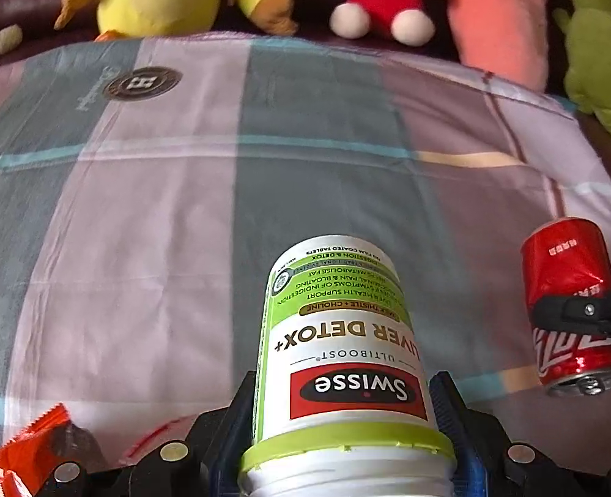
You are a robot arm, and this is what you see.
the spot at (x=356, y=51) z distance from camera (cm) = 41.6
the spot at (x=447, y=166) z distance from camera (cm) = 31.3
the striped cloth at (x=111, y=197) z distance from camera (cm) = 23.7
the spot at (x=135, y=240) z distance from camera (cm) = 21.8
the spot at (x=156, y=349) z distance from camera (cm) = 17.8
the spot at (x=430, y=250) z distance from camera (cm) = 24.8
